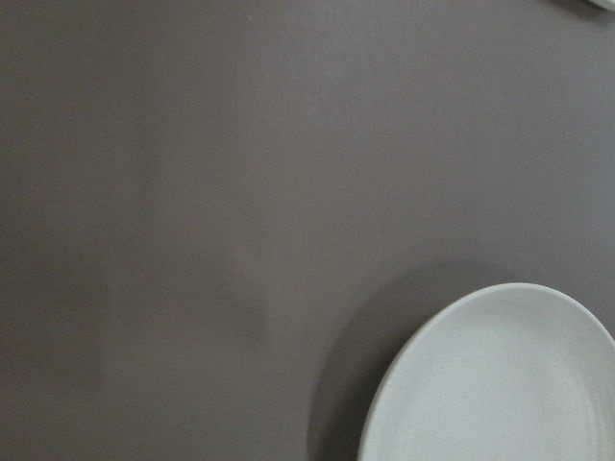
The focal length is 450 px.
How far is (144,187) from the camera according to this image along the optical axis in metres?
0.200

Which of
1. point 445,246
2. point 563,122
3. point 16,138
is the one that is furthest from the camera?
point 563,122

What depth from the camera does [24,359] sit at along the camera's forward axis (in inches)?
7.00

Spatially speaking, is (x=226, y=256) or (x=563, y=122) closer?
(x=226, y=256)

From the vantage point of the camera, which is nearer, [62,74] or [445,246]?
[62,74]

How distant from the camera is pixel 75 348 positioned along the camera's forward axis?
18.5cm

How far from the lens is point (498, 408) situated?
259 mm

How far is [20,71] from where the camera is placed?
0.610 feet

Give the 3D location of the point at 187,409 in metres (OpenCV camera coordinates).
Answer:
(-0.053, 0.079, 0.199)

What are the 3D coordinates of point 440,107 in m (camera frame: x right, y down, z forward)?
(0.079, -0.075, 0.265)

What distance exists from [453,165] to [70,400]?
22.8 cm

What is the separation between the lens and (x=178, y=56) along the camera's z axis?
211 mm

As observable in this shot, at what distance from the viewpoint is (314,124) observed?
0.234 meters

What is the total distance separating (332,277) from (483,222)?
10.6cm

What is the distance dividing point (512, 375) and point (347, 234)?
0.134 meters

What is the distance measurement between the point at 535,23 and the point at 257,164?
224mm

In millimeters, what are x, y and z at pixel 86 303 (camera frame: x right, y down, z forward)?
(-93, 30, 188)

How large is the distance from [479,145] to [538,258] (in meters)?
0.082

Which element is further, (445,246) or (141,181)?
(445,246)

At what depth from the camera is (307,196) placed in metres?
0.229

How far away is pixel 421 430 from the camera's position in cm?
23.8

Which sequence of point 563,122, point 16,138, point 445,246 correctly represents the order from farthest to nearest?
point 563,122, point 445,246, point 16,138

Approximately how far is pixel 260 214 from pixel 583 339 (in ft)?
0.693
